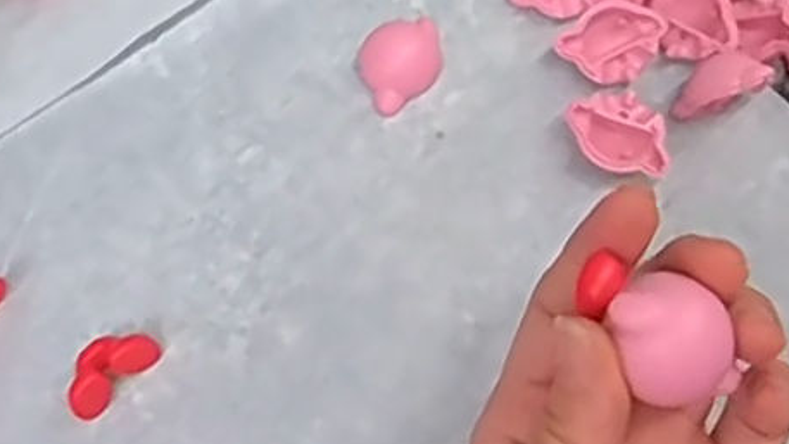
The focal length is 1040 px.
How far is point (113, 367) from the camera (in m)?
0.33
